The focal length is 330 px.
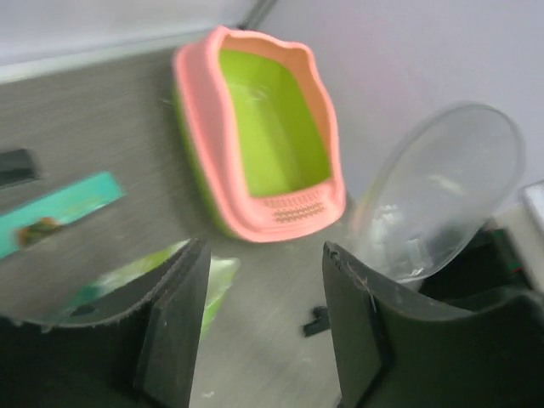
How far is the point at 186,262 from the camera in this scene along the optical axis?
11.5cm

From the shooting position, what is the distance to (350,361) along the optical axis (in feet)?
0.329

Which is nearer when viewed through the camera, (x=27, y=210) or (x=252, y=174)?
(x=27, y=210)

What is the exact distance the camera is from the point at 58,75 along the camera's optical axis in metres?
0.489

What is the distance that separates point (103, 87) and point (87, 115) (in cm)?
6.0

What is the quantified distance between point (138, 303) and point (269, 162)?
1.991 ft

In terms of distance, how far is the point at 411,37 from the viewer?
24.04 inches

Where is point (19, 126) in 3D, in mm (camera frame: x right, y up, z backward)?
(-336, 106, -438)

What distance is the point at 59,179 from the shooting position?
44.4 cm

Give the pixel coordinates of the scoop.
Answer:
(443, 201)

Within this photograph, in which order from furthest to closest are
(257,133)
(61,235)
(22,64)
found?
(257,133) → (22,64) → (61,235)

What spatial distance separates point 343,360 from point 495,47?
636 mm

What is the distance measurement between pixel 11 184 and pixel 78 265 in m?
0.122

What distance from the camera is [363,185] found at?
823mm

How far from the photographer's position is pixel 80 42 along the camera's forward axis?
52.4 centimetres

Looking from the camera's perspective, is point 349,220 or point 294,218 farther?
point 349,220

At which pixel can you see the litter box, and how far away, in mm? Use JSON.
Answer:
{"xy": [266, 128], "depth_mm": 701}

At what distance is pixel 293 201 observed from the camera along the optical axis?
56.0cm

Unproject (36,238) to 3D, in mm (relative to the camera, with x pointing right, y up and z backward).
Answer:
(-266, -37, -373)
